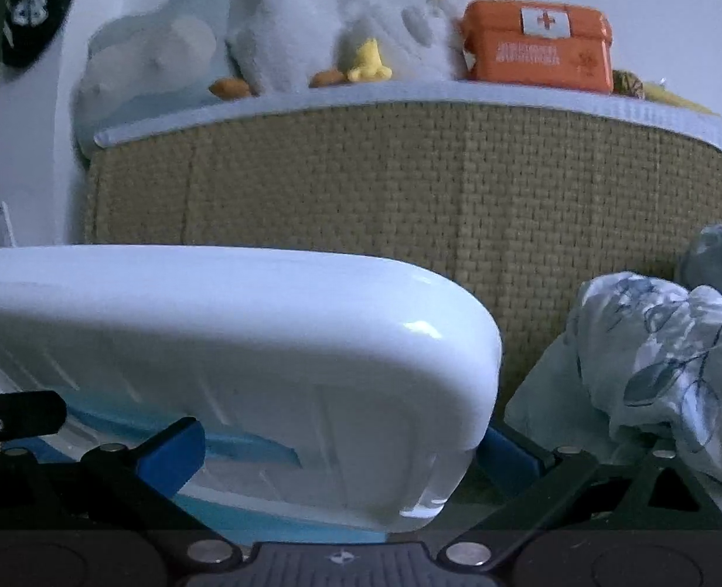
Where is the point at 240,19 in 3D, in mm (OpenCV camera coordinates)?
(-187, -449, 590)

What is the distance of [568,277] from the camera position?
0.445m

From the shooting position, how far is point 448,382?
9.2cm

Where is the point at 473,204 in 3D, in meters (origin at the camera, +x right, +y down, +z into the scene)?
(0.122, -0.097, 0.459)

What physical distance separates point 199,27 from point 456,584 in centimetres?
72.5

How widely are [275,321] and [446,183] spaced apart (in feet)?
1.342

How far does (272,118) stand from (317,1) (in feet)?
0.833

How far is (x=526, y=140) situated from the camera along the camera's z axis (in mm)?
451

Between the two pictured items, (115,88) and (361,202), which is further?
(115,88)

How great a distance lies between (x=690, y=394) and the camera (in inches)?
6.53

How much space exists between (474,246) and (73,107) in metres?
0.705

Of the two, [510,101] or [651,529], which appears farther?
[510,101]

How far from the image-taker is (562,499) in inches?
2.64

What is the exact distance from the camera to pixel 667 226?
0.430 meters

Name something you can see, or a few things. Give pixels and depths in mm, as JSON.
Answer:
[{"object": "crumpled floral quilt", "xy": [689, 364], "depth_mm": 177}]

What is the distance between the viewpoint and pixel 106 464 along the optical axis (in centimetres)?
7.5

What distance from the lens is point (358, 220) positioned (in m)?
0.474

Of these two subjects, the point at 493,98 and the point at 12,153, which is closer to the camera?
the point at 493,98
